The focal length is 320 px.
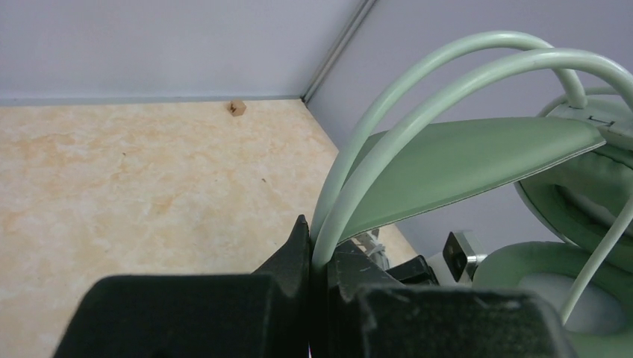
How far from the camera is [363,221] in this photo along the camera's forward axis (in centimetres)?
10.2

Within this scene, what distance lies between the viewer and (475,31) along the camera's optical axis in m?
0.73

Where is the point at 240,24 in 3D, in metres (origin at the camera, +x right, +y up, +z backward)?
(-0.179, 0.342, -0.708)

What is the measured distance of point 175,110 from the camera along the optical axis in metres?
0.72

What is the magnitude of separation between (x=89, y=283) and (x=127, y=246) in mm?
70

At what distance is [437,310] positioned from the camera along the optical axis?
3.5 cm

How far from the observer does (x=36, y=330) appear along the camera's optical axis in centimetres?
38.6

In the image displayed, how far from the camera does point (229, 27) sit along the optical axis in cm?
69.9

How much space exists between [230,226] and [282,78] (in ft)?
1.68

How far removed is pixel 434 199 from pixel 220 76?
0.80 m

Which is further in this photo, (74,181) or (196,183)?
(196,183)

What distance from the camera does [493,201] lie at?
2.548 ft

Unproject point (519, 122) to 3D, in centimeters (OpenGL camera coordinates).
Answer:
(7.1, 2.0, -11.4)

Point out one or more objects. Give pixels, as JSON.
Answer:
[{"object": "green inner band", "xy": [478, 161]}]

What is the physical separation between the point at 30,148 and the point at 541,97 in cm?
95.4

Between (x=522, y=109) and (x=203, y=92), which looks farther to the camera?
(x=203, y=92)

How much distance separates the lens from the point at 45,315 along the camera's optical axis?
39.9cm

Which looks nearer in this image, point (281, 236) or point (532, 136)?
point (532, 136)
